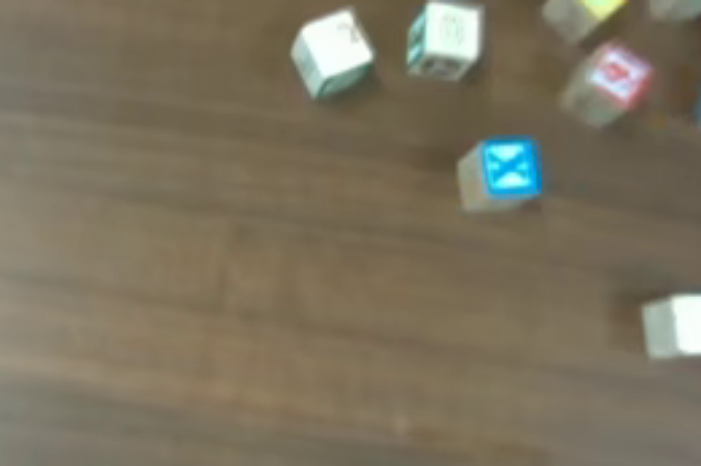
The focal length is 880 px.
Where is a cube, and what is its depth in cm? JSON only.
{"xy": [332, 49], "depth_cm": 45.6}
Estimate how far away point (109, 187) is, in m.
0.455
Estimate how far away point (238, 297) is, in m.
0.456
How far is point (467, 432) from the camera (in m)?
0.461
